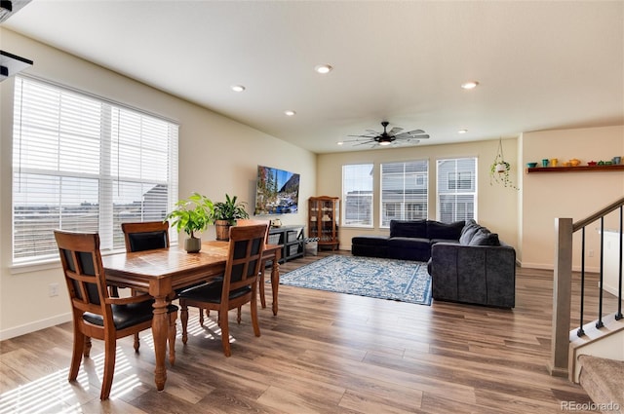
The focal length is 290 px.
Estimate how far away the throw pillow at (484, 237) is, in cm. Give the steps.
Opposite edges: (468, 243), (500, 244)
True size: about 39.3 cm
Size in pixels = sqrt((500 - 468)^2 + (244 - 243)^2) = 32 px
Distance = focal length * true size / size in pixels = 290 * 39.3 / 32 = 356.2 cm
